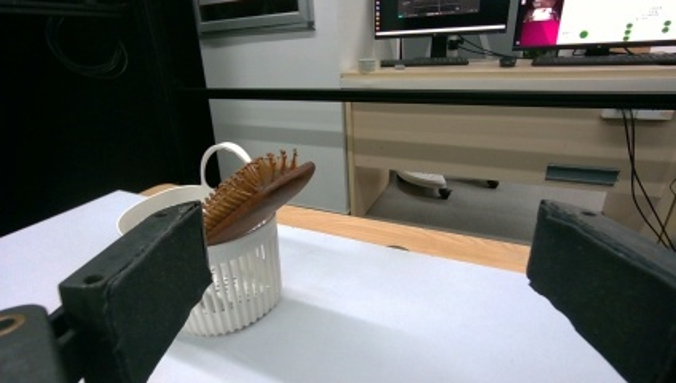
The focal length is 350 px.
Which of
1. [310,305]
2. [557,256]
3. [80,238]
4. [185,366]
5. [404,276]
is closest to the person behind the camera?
[557,256]

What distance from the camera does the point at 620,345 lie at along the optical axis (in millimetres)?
68

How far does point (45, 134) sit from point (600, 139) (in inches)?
76.49

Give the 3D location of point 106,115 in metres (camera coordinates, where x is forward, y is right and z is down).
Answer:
(1.393, -0.936, -0.306)

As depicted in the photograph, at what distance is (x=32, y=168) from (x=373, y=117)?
1287 mm

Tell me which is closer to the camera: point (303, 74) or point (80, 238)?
point (80, 238)

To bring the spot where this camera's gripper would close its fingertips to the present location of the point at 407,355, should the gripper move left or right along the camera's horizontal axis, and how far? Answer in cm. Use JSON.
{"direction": "right", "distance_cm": 5.0}

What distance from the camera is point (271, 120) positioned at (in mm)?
1678

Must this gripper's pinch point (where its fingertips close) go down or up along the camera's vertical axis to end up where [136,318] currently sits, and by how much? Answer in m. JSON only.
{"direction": "down", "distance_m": 0.017}

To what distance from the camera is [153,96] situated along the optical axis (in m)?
1.487

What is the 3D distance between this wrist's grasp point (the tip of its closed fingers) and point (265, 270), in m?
0.233

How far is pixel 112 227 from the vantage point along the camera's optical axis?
53.1 centimetres

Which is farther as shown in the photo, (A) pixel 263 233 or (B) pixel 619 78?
(B) pixel 619 78

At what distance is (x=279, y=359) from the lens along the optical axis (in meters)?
0.293

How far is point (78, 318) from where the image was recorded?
0.190 ft

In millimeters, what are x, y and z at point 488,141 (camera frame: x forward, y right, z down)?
(1324, 580, -191)

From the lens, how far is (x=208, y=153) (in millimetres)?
372

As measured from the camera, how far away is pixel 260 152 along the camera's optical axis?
177.5cm

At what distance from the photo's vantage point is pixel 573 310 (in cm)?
7.9

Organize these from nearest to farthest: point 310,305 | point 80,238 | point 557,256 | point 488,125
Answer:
point 557,256 → point 310,305 → point 80,238 → point 488,125

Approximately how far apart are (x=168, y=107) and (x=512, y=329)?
5.019 ft

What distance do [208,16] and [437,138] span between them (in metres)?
1.175

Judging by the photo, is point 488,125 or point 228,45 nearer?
point 488,125

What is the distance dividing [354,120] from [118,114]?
3.237ft

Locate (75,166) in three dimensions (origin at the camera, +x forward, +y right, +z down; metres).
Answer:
(1.338, -1.018, -0.095)

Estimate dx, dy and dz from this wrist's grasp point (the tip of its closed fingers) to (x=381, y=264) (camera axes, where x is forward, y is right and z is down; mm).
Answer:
(300, 44, 80)

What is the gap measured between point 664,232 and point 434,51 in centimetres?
117.6
